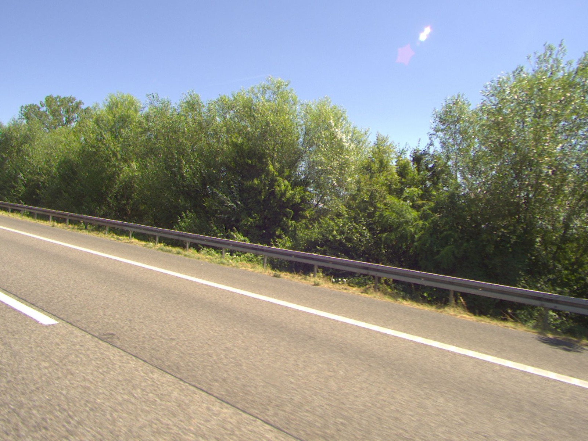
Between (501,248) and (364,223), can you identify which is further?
(364,223)

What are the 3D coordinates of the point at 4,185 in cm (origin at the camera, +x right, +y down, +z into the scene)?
(-2408, -283, 3073)

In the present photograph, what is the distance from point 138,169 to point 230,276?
1508 cm

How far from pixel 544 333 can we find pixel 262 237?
39.2 feet

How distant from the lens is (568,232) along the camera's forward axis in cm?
1281

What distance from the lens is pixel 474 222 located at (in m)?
13.3

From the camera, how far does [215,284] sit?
8.30m

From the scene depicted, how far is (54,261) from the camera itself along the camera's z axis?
8.78 m

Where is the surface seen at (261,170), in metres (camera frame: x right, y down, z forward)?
(-1.58, -2.35, 17.87)

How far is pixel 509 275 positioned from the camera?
36.2 feet

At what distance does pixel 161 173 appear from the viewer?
64.4 ft

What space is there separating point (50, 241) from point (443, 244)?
13.3 m

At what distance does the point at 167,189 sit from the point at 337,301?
46.1 feet

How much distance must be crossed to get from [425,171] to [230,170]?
30.5 feet

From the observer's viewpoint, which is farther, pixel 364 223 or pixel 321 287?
pixel 364 223

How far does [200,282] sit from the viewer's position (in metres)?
8.37

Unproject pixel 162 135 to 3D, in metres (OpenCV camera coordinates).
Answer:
(-7.12, -4.42, 19.96)

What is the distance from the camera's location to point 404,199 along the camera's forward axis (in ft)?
47.7

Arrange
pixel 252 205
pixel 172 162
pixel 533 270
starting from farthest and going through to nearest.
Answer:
pixel 172 162 > pixel 252 205 > pixel 533 270

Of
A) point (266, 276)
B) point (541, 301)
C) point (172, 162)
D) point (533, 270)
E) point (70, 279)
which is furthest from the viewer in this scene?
point (172, 162)

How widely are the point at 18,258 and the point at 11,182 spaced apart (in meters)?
28.2

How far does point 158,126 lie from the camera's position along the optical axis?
20.0 meters

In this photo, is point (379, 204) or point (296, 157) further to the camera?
point (296, 157)
